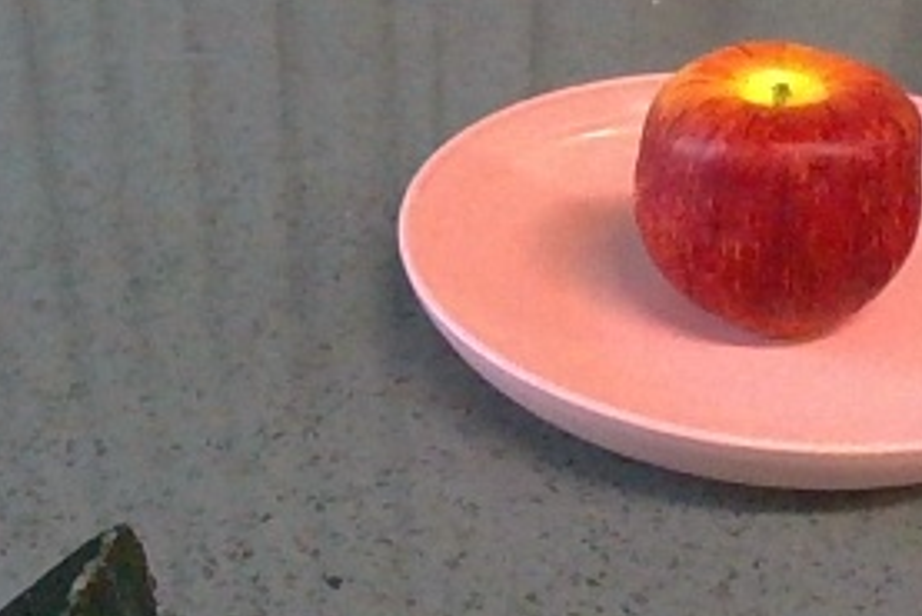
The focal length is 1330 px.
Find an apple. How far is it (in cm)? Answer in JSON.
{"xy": [780, 154], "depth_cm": 30.3}
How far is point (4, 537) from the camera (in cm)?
27.2
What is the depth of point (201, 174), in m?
0.424
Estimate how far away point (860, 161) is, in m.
0.306
